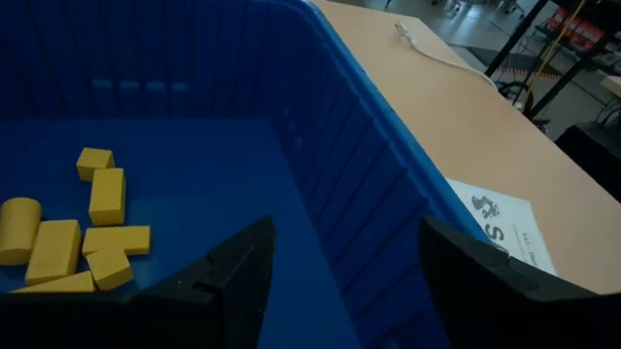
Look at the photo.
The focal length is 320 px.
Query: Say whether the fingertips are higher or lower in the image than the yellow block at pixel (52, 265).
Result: higher
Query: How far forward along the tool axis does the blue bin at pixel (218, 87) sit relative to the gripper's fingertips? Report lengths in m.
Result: 0.367 m
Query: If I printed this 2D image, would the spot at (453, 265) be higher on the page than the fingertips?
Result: no
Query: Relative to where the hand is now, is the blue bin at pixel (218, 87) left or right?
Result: left
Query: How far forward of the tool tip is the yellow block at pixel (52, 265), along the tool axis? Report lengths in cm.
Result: 14.2 cm
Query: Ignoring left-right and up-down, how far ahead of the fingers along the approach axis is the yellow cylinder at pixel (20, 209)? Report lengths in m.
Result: 0.182 m
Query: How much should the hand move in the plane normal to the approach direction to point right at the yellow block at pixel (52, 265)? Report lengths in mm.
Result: left: 251 mm, down: 122 mm
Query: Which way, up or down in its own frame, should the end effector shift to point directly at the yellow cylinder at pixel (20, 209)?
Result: down
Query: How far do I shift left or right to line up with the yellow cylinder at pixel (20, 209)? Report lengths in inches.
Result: left: 11.9 in
